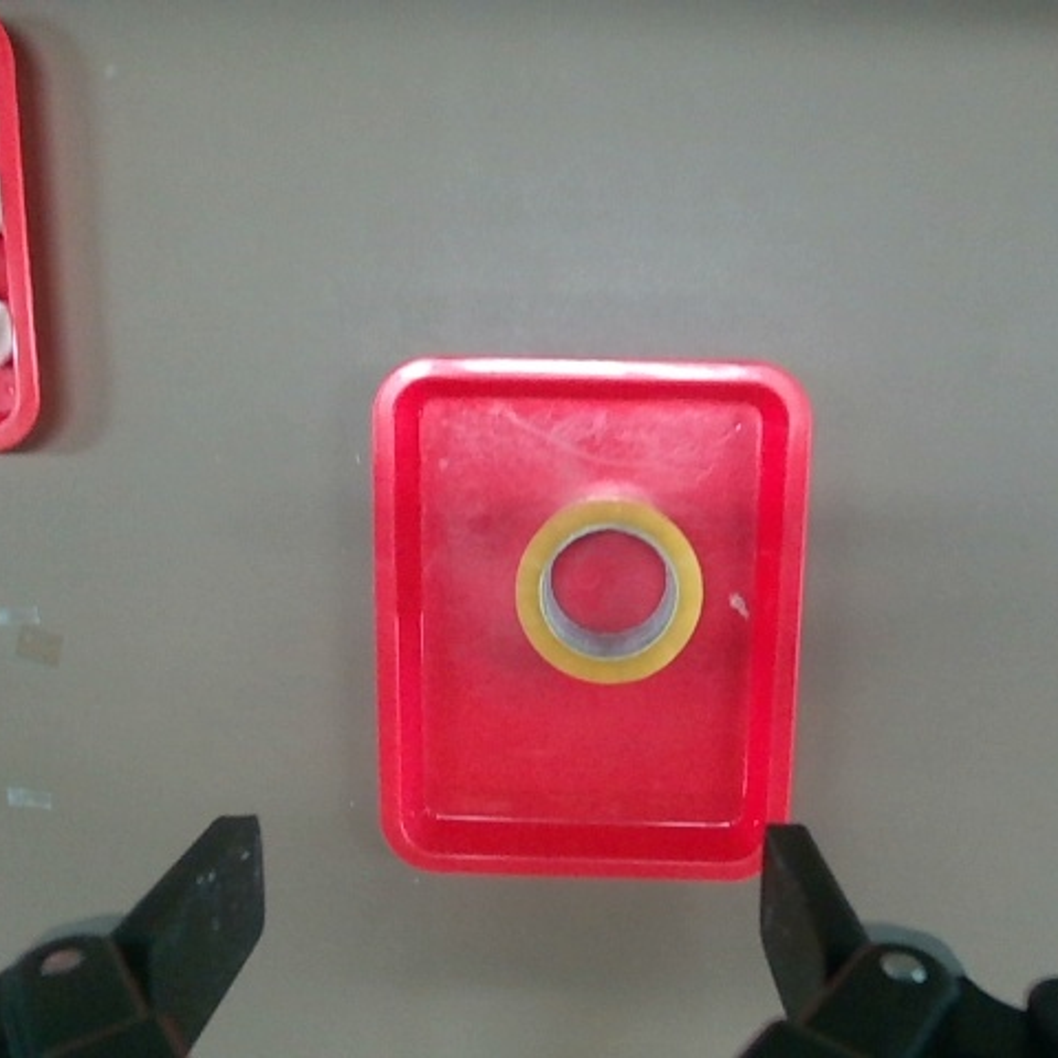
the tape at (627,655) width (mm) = 109
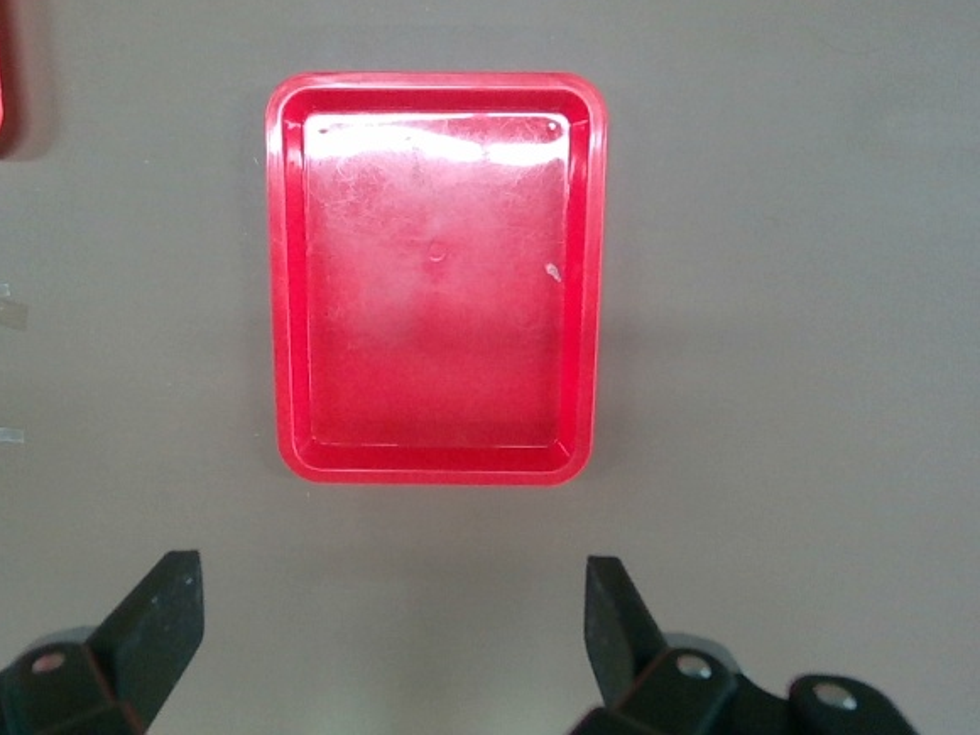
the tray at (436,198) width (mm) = 260
